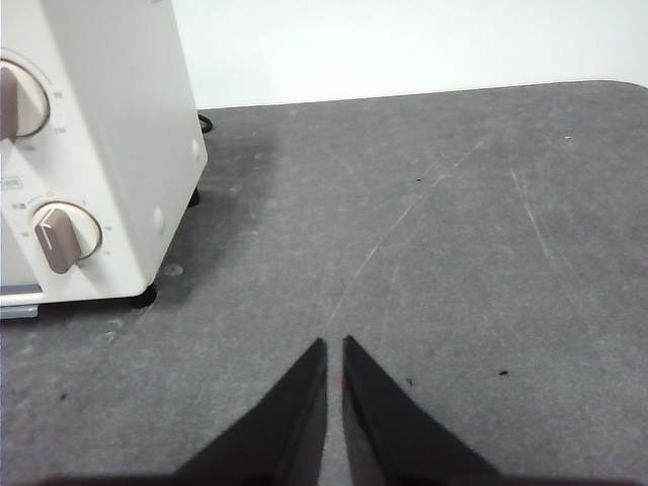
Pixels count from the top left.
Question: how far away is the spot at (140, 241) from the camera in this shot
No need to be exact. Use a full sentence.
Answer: The depth of the spot at (140, 241) is 11in.

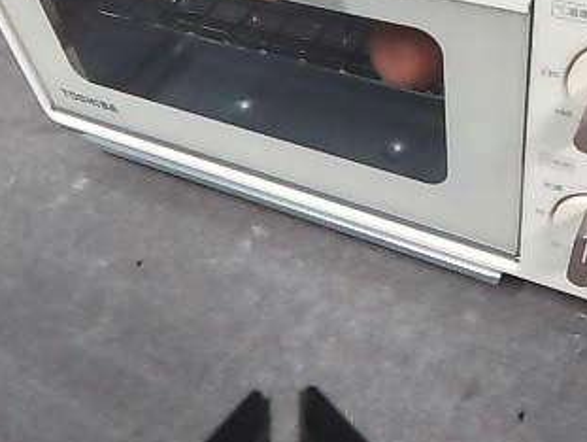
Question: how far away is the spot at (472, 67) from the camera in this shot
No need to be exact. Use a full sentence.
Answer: The depth of the spot at (472, 67) is 12in.

